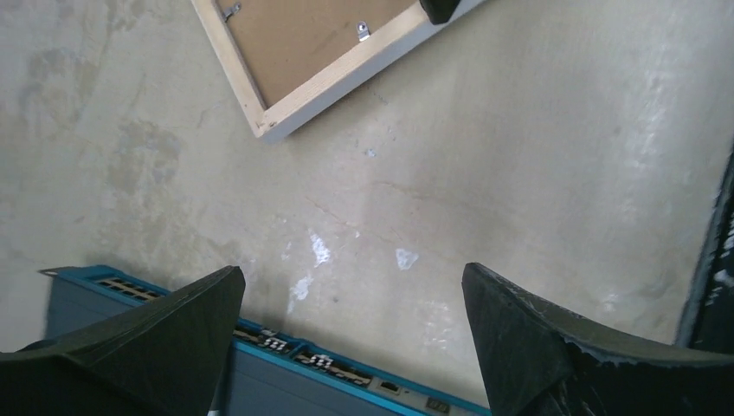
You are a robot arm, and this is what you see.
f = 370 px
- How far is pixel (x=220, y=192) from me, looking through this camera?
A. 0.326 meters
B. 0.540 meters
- A
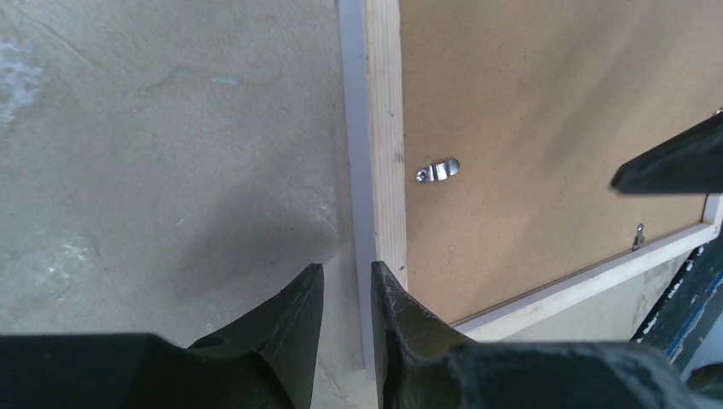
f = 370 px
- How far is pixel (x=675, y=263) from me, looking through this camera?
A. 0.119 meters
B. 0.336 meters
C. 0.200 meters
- B
